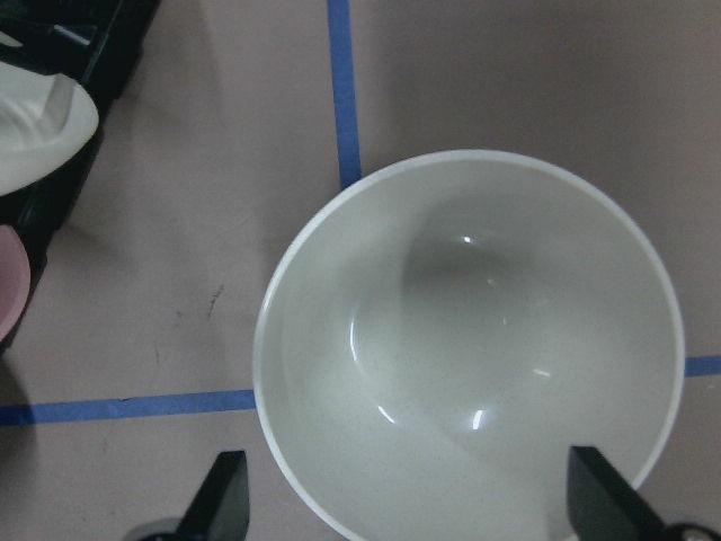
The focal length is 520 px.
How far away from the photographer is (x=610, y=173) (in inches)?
9.67

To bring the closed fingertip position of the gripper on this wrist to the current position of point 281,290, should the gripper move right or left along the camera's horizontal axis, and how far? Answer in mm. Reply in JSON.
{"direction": "left", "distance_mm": 41}

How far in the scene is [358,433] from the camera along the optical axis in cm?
23.4

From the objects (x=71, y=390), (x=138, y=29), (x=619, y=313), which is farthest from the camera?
(x=71, y=390)

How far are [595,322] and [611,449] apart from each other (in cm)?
5.0

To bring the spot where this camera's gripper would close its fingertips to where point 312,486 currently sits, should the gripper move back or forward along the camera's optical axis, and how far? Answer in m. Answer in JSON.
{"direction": "forward", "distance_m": 0.032}

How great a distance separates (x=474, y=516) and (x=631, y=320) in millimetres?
101

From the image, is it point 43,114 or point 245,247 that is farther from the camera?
point 245,247

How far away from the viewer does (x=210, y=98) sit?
0.238 metres

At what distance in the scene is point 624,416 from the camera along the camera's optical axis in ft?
0.666

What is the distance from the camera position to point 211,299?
0.817 feet

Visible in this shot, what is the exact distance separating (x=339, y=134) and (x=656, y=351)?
158mm

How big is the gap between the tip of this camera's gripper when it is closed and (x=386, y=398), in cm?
8.8

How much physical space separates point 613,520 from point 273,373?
117 millimetres

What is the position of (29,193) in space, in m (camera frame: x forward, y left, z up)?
(0.218, 0.139, 0.033)

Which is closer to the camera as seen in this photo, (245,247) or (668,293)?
(668,293)

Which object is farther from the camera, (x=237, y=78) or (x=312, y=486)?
(x=237, y=78)

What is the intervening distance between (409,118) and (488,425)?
148 millimetres

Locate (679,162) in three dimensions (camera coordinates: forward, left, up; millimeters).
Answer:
(246, -149, 52)

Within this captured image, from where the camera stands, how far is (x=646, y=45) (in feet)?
0.784

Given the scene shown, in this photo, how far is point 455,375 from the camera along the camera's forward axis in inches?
9.98

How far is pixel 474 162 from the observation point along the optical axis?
0.585ft

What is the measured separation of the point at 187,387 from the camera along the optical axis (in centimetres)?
25.4

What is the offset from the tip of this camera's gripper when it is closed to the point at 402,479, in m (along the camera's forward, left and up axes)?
(0.065, -0.004, -0.032)

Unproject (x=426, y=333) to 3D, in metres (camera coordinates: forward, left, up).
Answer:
(0.253, -0.030, -0.029)

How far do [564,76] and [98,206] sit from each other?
0.735ft

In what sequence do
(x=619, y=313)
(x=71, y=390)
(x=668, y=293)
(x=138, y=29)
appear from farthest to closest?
(x=71, y=390)
(x=138, y=29)
(x=619, y=313)
(x=668, y=293)
